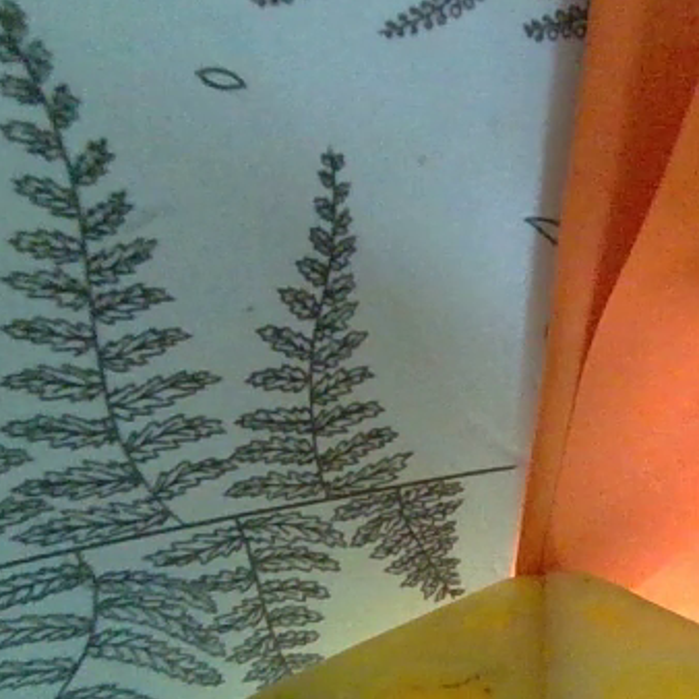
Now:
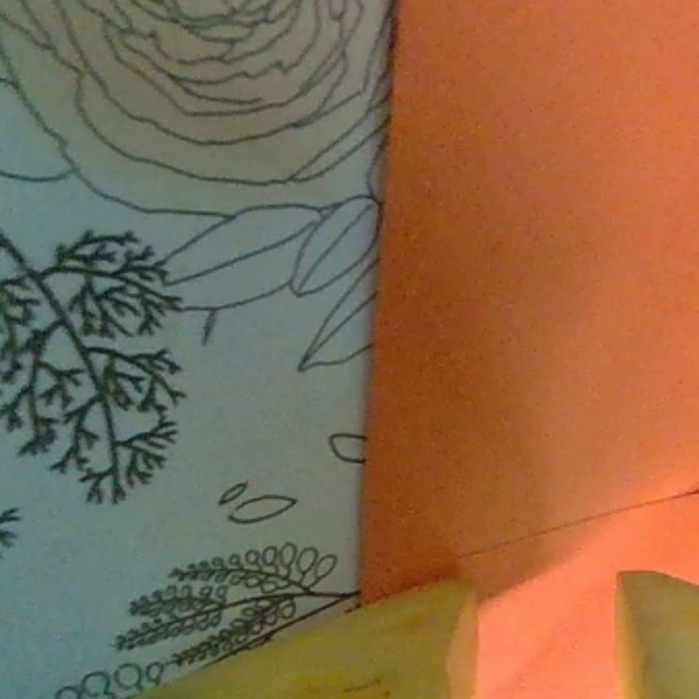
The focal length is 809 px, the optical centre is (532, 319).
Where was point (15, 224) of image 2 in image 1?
out of view
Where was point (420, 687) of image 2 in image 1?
on the gripper
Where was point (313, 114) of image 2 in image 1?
out of view
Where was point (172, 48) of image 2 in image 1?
out of view
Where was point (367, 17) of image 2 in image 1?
out of view
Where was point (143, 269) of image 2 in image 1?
out of view
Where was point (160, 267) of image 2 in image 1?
out of view
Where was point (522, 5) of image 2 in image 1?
out of view
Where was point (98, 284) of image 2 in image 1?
out of view
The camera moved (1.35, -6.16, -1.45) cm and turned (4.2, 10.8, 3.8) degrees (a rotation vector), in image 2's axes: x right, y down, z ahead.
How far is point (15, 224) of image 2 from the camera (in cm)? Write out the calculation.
Match in image 1: out of view, so can't triangulate
Depth by eye ≈ 6.0 cm
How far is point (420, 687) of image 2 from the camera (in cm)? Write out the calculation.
Match in image 1: it moves with the camera, so can't triangulate
Depth by eye ≈ 6.8 cm
